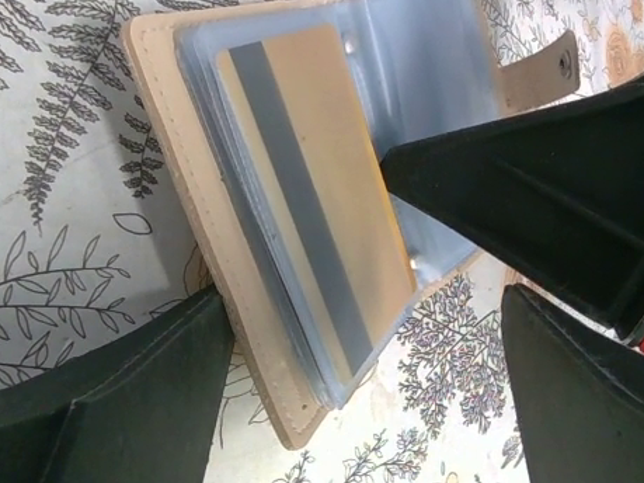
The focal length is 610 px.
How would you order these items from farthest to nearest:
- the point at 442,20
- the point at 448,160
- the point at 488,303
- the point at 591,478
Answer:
the point at 488,303, the point at 442,20, the point at 448,160, the point at 591,478

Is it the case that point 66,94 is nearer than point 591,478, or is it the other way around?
point 591,478

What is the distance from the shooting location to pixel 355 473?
186mm

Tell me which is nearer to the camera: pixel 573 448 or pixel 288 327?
pixel 573 448

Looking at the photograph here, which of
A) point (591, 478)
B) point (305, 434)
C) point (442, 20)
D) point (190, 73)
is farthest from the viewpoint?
point (442, 20)

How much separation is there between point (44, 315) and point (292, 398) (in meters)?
0.057

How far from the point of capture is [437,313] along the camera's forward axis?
214mm

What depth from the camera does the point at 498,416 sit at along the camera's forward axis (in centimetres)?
24.1

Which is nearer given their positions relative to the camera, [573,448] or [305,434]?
[573,448]

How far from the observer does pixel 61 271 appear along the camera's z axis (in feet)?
0.427

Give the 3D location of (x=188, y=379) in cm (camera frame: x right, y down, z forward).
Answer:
(-2.4, 2.6, 11.6)

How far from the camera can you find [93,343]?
13.4 centimetres

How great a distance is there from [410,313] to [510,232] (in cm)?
5.1

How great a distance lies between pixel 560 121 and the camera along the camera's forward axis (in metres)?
0.156

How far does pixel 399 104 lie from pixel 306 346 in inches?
3.36

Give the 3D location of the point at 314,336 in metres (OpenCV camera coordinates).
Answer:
(-0.001, 0.023, 0.151)

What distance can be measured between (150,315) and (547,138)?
11.1cm

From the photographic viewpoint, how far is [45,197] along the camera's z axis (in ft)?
0.420

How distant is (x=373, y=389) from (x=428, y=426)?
0.102 ft

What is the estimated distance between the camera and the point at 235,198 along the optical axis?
0.450 ft

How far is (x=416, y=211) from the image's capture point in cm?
19.6

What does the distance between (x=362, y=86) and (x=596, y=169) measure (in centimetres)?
7.1

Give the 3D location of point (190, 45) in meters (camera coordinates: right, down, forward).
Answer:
(-0.027, -0.041, 0.128)
